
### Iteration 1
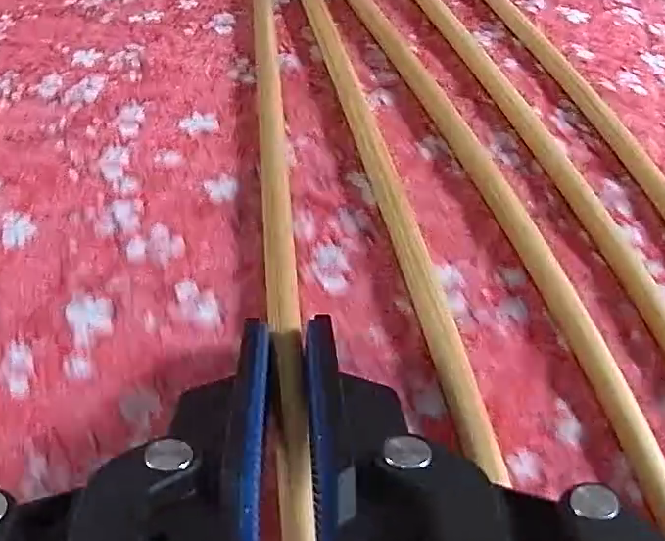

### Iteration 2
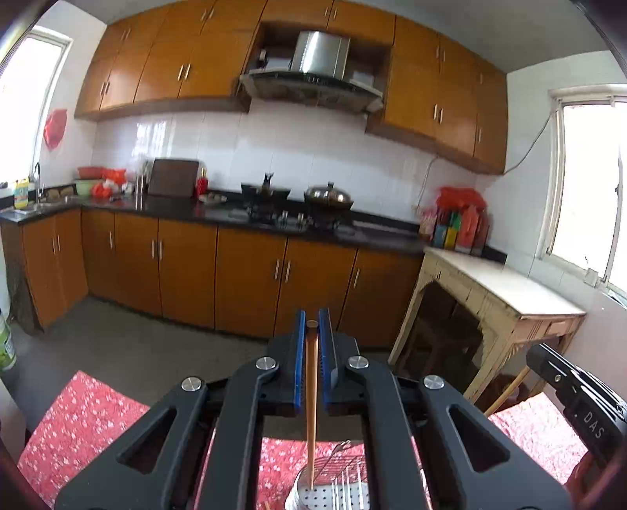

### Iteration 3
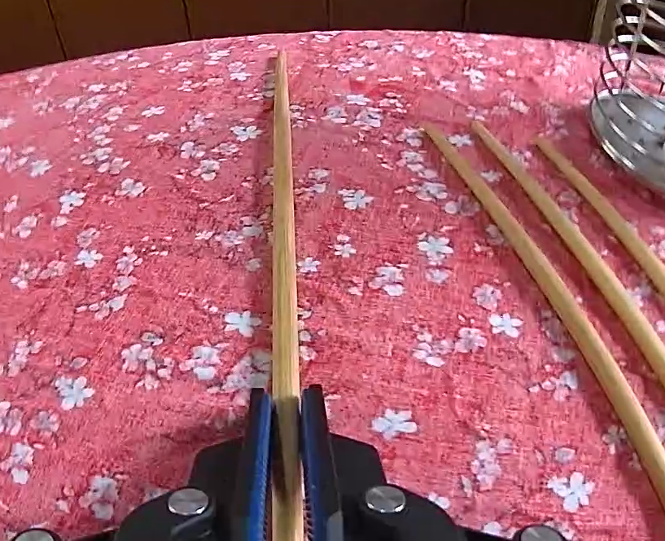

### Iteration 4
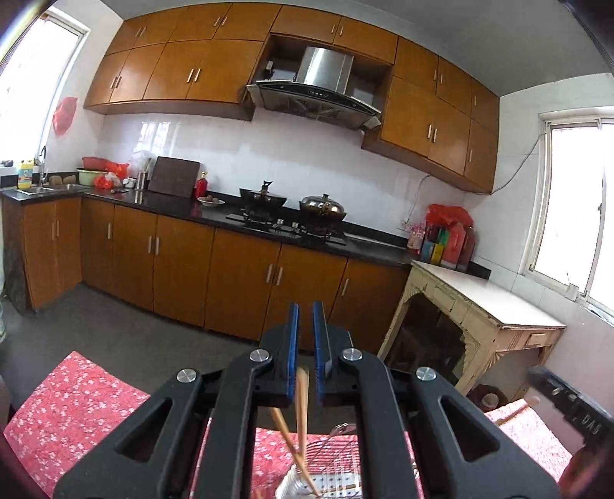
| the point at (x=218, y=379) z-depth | 7 cm |
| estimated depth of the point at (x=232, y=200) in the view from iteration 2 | 165 cm |
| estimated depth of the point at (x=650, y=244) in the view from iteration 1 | 15 cm |
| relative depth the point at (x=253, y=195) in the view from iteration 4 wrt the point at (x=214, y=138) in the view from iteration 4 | -26 cm |
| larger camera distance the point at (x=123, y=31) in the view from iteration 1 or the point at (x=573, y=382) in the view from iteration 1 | The point at (x=123, y=31) in the view from iteration 1 |
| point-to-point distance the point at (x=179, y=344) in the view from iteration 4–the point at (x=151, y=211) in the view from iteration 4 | 79 cm |
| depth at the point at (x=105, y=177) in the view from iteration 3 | 19 cm |
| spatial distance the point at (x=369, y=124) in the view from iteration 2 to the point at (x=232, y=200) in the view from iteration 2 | 112 cm |
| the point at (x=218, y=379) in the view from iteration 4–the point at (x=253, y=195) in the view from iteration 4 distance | 133 cm |
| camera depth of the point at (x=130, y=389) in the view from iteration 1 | 12 cm |
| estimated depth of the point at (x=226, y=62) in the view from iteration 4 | 112 cm |
